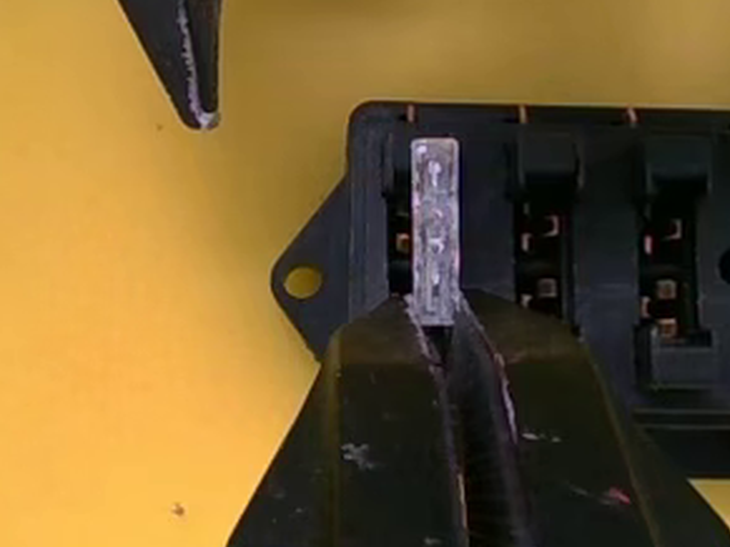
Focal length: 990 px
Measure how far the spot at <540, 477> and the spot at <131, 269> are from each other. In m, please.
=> 0.080 meters
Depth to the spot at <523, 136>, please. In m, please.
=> 0.106 meters
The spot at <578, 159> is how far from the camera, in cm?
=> 10.6 centimeters
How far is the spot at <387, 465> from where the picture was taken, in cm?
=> 6.6 centimeters
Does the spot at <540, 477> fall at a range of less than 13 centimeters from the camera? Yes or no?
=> yes
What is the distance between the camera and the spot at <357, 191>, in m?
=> 0.112 meters
